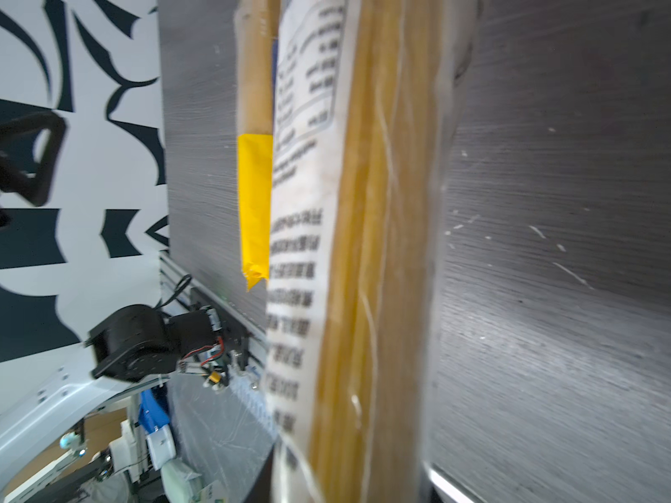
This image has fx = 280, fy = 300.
**depth from camera for the spot at x=180, y=249
(in cm)**
57.1

**is the spot at x=525, y=341 closer than 11 cm to the camera**
no

**Give the depth of the spot at x=635, y=268 relative to the camera. (in cm)**
12.9

**In terms of distance to the camera, which is greater: the spot at x=591, y=474 or the spot at x=67, y=210?**
spot at x=67, y=210

**In three-dimensional space, how far apart are the spot at x=180, y=249 and the spot at x=525, y=341? (in cm)**
58.8

